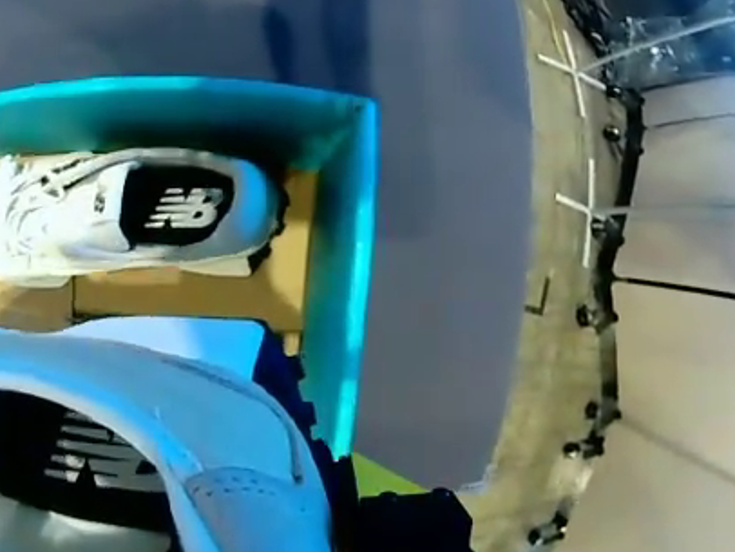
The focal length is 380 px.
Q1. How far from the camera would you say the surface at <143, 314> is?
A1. The camera is 28.2 centimeters from the surface at <143, 314>.

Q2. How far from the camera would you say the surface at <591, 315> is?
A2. The camera is 141.2 centimeters from the surface at <591, 315>.

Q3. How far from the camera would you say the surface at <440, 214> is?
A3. The camera is 36.3 centimeters from the surface at <440, 214>.

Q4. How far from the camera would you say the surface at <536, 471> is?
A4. The camera is 145.4 centimeters from the surface at <536, 471>.

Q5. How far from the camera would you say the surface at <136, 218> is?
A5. The camera is 24.2 centimeters from the surface at <136, 218>.

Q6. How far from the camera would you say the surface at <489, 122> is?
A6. The camera is 37.8 centimeters from the surface at <489, 122>.

